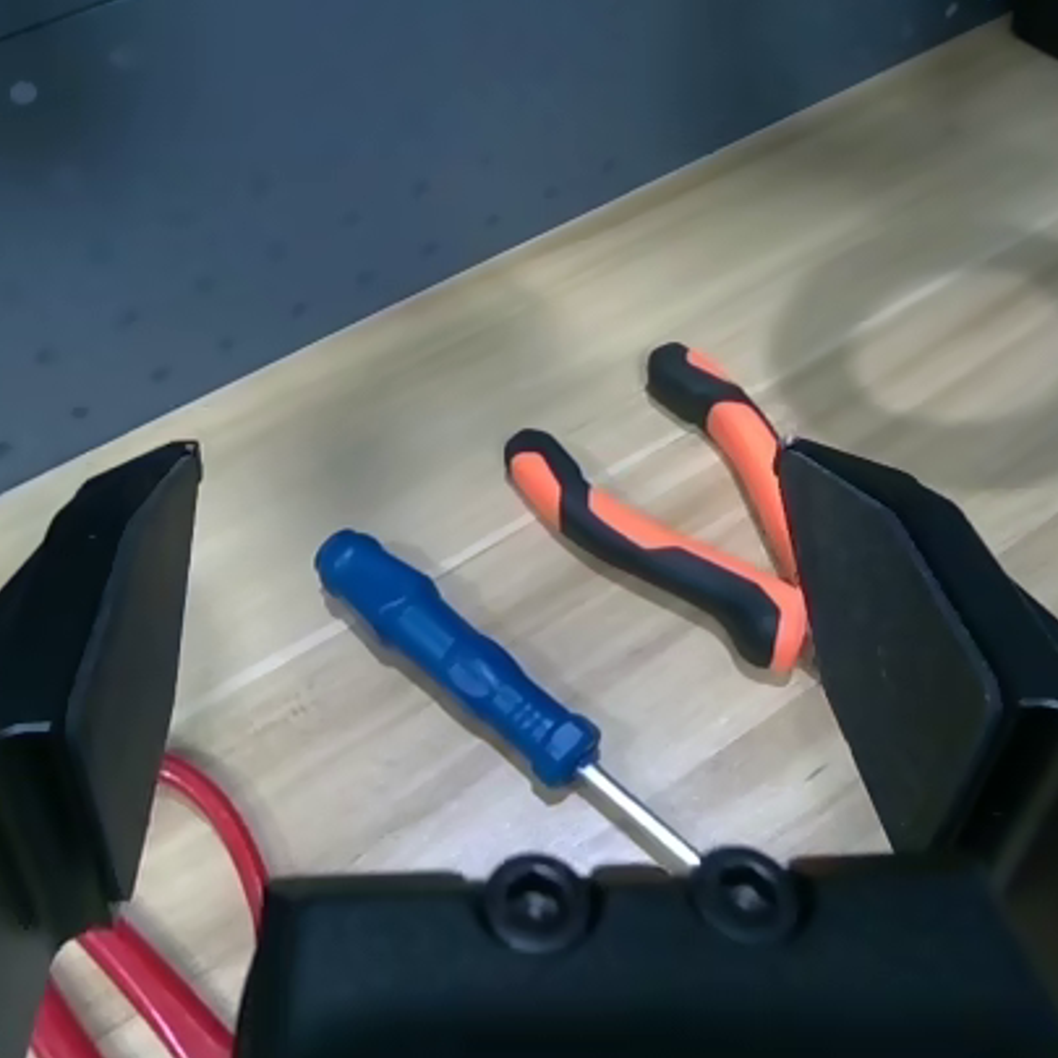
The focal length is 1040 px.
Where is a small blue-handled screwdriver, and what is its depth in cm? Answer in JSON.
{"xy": [395, 596], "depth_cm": 25.9}
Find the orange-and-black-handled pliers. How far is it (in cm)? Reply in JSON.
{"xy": [743, 596], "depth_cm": 25.7}
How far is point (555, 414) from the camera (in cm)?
31.7
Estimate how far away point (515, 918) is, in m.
0.061
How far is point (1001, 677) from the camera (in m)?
0.083
